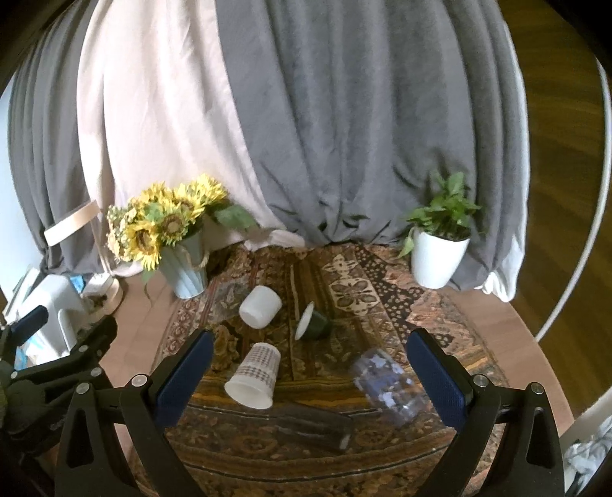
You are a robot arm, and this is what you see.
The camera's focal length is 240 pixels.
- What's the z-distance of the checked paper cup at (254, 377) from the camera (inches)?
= 11.5
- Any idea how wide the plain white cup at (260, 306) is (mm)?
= 85
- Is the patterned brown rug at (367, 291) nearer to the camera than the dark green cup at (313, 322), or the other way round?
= dark green cup
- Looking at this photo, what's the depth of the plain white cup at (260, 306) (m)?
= 0.426
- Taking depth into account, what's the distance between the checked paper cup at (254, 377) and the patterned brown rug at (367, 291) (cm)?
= 33.2
